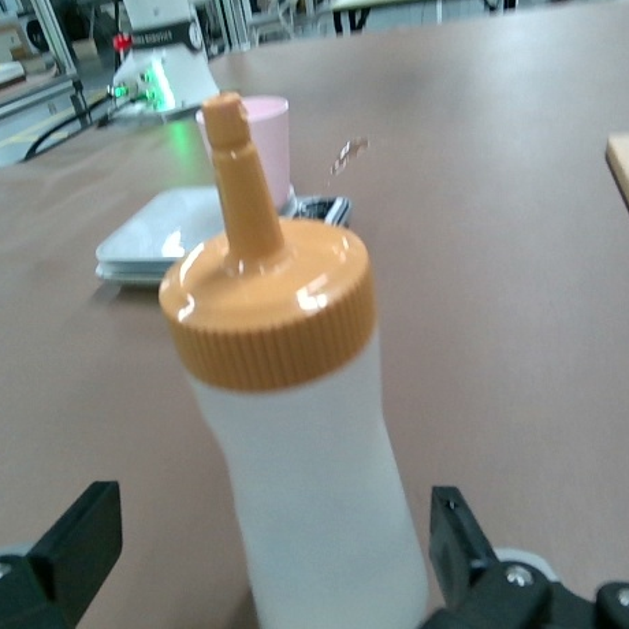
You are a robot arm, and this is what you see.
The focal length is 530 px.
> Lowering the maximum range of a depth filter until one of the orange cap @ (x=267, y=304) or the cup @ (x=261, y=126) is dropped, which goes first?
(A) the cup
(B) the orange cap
A
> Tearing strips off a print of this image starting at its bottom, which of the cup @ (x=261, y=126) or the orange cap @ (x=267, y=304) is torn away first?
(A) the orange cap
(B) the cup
A
